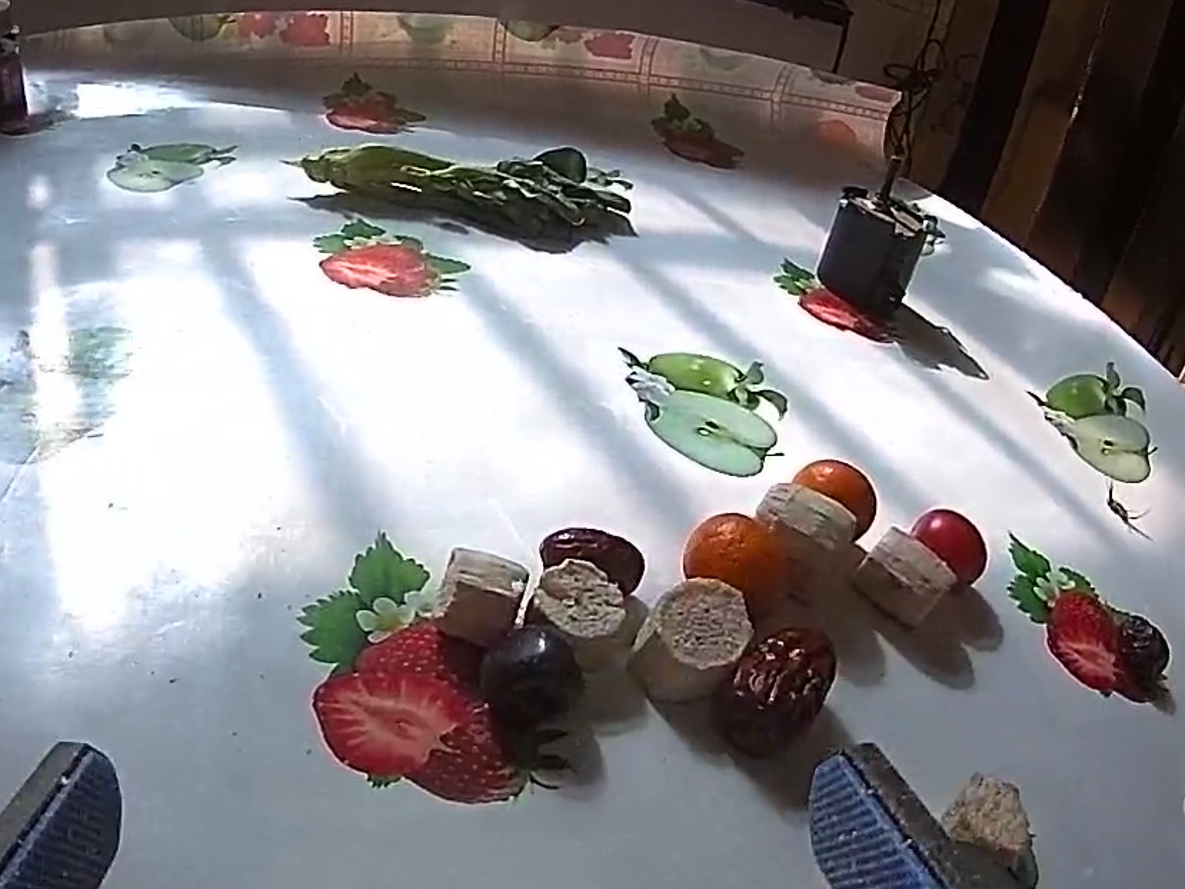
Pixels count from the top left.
Q1. Any idea how wide the dark purple round fruit located at (529, 681) is?
A. 0.026 m
B. 0.057 m
A1. A

Q2. please estimate depth for the black container located at (879, 235)
A. 1.445 m
B. 2.565 m
C. 0.814 m
D. 0.459 m
A2. D

Q3. how far the black container located at (879, 235) from the red tomato located at (942, 532)
A. 0.249 m
B. 0.541 m
C. 1.175 m
D. 2.551 m
A3. A

